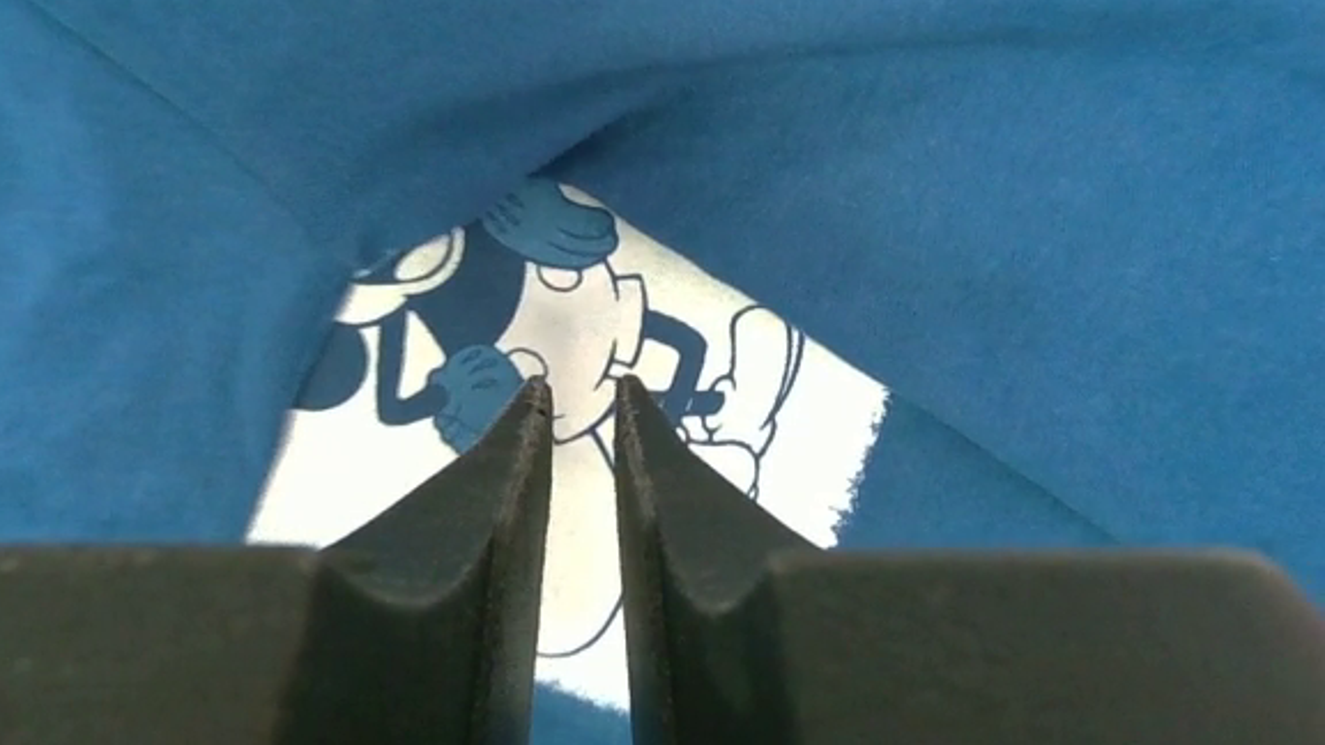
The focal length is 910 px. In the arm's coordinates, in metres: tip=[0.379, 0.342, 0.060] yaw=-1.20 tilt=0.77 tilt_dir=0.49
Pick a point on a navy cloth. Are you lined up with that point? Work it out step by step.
Navy cloth: pixel (233, 5)
Spot straight below the gripper: (606, 349)
Gap right in the image: about -0.076 m
Gap up in the image: about 0.070 m
Image right, in the arm's axes = (cos(yaw), sin(yaw)) = (cos(-1.20), sin(-1.20)) = (0.362, -0.932)
Image up, in the arm's axes = (-sin(yaw), cos(yaw)) = (0.932, 0.362)
Move = gap right * image right + gap up * image up = -0.076 * (0.362, -0.932) + 0.070 * (0.932, 0.362) = (0.038, 0.096) m
Target = tip + move = (0.379, 0.342) + (0.038, 0.096) = (0.417, 0.438) m
Distance to move = sqrt(0.038^2 + 0.096^2) = 0.103 m
Lined up (within 0.02 m)? 0.103 >= 0.02, so no
